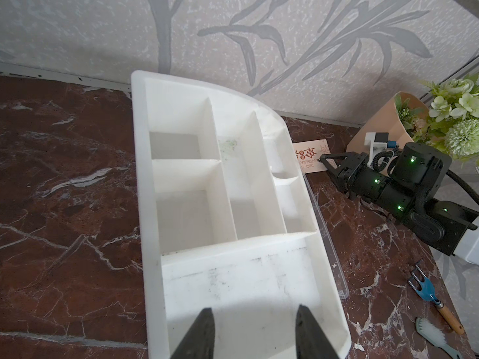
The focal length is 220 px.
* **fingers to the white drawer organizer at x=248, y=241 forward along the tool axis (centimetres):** 7.2
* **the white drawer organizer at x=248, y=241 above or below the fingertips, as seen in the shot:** above
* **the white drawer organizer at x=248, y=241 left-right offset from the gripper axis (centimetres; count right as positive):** -0.5
